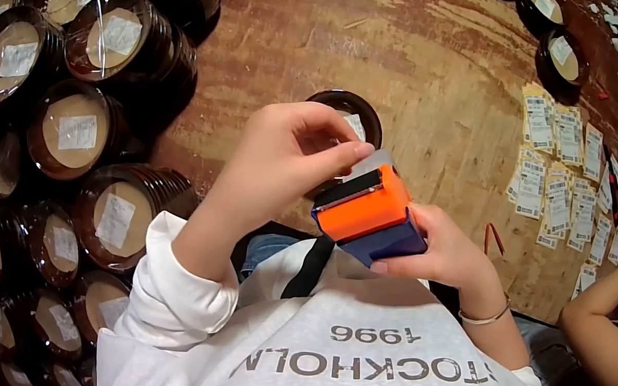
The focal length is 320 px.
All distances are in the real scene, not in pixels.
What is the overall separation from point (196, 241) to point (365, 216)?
11.8 cm

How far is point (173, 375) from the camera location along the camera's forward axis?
0.671 feet

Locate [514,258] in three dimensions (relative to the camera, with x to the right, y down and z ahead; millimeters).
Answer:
(454, 131, 587)

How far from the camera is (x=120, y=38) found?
369 millimetres

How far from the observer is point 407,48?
57.3 cm

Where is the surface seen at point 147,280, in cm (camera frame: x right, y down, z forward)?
(-12.7, 6.6, 22.1)

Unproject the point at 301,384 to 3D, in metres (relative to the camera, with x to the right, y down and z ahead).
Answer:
(-0.005, 0.130, 0.190)

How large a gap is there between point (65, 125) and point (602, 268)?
1.23m

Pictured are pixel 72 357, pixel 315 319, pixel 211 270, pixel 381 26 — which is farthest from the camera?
pixel 381 26

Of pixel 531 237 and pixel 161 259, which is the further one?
pixel 531 237

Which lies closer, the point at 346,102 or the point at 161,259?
the point at 161,259

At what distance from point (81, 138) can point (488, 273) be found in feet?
1.81

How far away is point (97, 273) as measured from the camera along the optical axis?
14.86 inches

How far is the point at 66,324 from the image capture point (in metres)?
0.41

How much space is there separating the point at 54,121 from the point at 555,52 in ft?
3.25

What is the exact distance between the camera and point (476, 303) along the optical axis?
270 mm

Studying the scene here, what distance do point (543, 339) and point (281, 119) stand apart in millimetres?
710

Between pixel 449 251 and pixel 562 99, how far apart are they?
2.135ft

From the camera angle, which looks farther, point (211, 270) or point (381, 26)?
point (381, 26)

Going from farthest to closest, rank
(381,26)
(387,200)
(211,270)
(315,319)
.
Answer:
(381,26)
(315,319)
(211,270)
(387,200)

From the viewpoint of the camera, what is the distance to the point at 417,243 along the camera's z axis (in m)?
0.26

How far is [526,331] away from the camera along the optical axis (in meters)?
0.53

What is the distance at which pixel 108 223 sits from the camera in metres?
0.40
